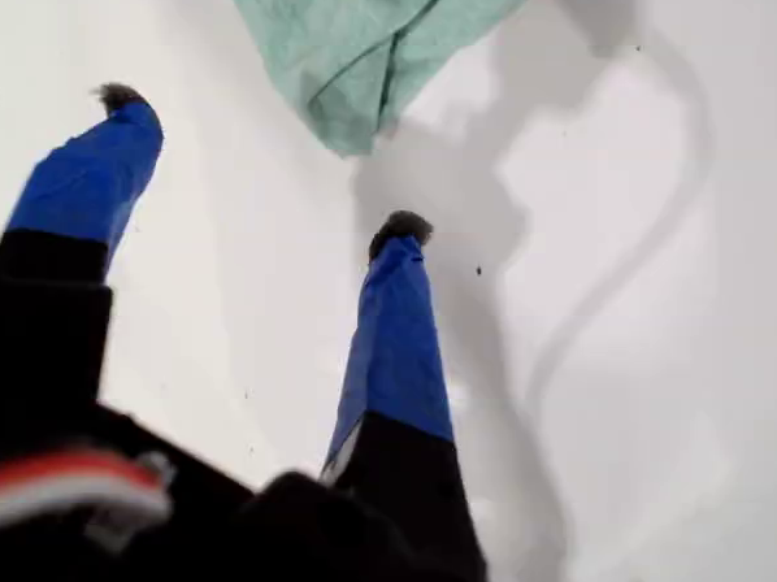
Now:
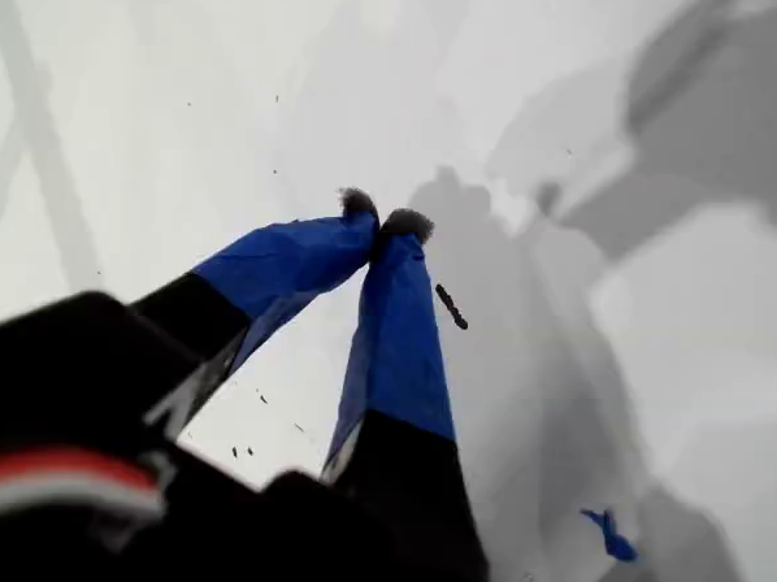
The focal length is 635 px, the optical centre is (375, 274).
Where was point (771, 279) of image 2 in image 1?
[563, 500]
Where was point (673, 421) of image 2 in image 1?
[531, 562]
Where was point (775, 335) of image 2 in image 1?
[568, 523]
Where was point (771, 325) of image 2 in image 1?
[566, 519]
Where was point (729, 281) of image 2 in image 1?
[546, 500]
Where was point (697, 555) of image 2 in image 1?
out of view
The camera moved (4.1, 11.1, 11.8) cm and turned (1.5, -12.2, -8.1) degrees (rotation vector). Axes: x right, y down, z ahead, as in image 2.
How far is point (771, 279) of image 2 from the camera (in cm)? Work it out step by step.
Same point in image 1: (563, 500)
Lens distortion: small
With the camera's turn undone = (563, 500) rotated by (-1.5, 12.2, 8.1) degrees = (685, 577)
Shift in y = 577 − 279 = 298 px
Pixels from centre = 577 − 274 = 303 px
Depth = (focal length × move down − pixels from centre × move ahead) / shift = (635 × 11.1 − 303 × 11.8) / 298 = (7048.5 − 3575.4) / 298 = 3473.1 / 298 = 11.7 cm
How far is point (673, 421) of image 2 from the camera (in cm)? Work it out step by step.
Same point in image 1: (531, 562)
Lens distortion: small
With the camera's turn undone = (531, 562) rotated by (-1.5, 12.2, 8.1) degrees = (639, 635)
Shift in y = 635 − 421 = 214 px
Pixels from centre = 635 − 274 = 361 px
Depth = (focal length × move down − pixels from centre × move ahead) / shift = (635 × 11.1 − 361 × 11.8) / 214 = (7048.5 − 4259.8) / 214 = 2788.7 / 214 = 13.0 cm
